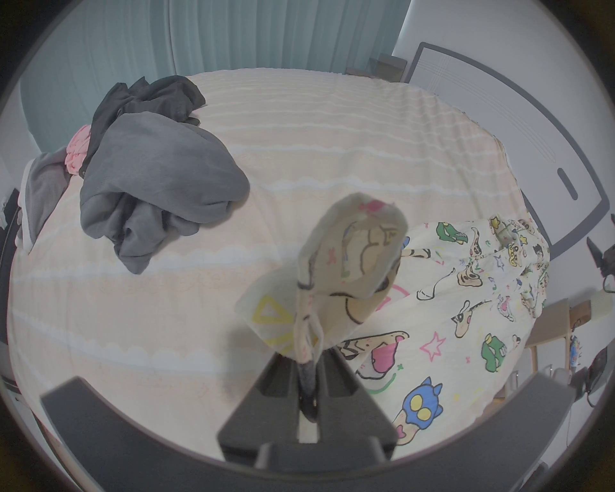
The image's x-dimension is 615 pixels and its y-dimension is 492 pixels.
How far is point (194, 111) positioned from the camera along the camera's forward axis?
26.1 cm

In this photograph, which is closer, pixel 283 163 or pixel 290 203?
pixel 290 203

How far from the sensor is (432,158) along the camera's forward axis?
271 mm

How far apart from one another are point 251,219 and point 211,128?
220 millimetres

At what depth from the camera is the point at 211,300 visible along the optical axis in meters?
0.106

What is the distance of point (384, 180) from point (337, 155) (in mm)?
71

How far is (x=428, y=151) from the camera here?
28.5 cm

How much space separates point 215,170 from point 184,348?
0.440 ft

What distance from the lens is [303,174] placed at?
17.7 centimetres

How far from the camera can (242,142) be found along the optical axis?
20.0cm

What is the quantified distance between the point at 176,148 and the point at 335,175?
0.521ft

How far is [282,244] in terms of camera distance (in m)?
0.133

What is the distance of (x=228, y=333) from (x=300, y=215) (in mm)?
111

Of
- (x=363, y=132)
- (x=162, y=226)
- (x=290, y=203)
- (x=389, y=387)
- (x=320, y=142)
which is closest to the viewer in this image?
(x=389, y=387)

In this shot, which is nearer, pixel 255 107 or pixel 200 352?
pixel 200 352

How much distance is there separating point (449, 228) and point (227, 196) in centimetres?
23.7

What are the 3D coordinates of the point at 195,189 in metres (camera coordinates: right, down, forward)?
(-0.082, -0.042, 0.105)

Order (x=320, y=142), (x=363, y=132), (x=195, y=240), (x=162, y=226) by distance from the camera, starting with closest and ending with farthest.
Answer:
(x=162, y=226)
(x=195, y=240)
(x=320, y=142)
(x=363, y=132)

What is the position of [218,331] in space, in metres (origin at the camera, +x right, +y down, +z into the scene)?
(-0.060, 0.058, 0.097)

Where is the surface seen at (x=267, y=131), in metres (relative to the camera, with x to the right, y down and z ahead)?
(-0.061, -0.177, 0.222)

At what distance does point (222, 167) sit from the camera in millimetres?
121

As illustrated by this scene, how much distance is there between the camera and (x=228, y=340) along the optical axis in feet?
0.314

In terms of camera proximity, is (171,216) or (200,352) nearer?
(200,352)
